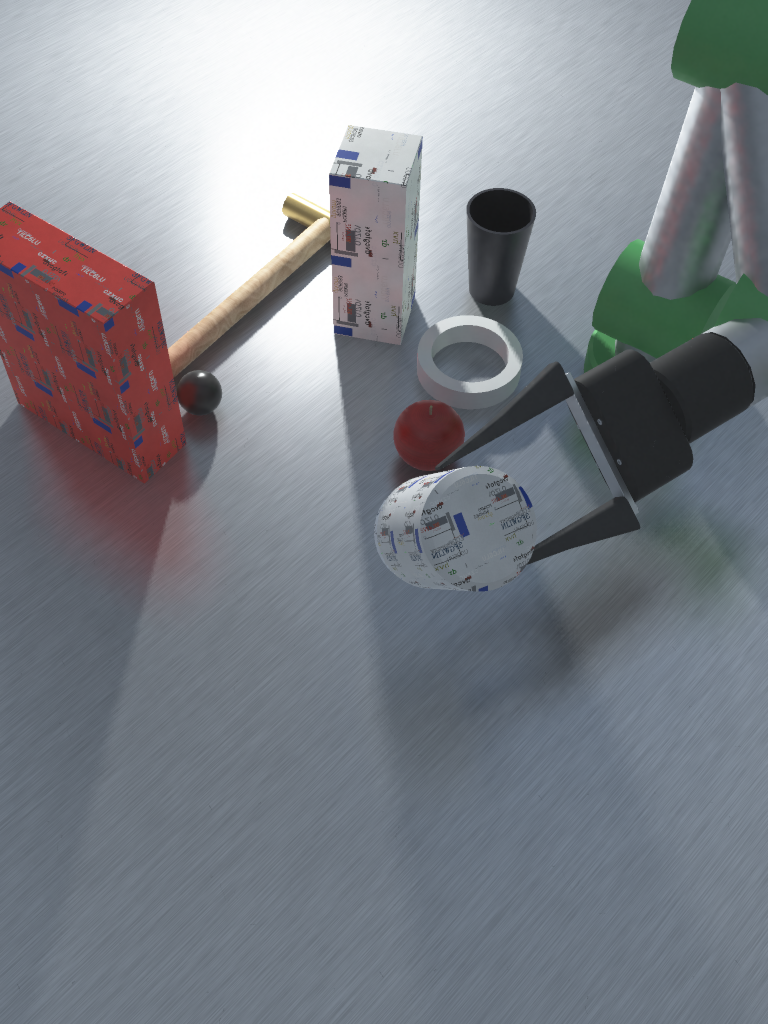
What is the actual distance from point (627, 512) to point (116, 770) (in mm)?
442

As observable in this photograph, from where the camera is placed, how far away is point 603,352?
1124 millimetres

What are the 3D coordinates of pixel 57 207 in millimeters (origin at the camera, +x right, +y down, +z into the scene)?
(-360, -336, 1287)

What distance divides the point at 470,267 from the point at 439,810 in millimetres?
560

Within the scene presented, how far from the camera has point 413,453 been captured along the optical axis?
1045 mm

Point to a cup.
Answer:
(497, 249)

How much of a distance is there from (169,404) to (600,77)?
753 millimetres

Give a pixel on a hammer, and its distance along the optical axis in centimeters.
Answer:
[257,282], 118.7 centimeters

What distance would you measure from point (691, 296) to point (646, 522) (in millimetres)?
204

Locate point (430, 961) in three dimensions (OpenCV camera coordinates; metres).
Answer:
(0.033, 0.319, 0.828)

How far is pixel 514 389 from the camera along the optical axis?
1.139 m

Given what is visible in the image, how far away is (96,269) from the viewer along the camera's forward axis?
3.066 feet

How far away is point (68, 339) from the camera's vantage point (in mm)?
957

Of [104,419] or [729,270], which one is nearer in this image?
[104,419]

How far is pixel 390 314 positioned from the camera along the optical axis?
1141 millimetres

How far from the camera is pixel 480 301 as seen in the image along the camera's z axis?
120.7 centimetres

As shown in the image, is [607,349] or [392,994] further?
[607,349]

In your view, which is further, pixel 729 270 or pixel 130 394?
pixel 729 270

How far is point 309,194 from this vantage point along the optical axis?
1305 mm
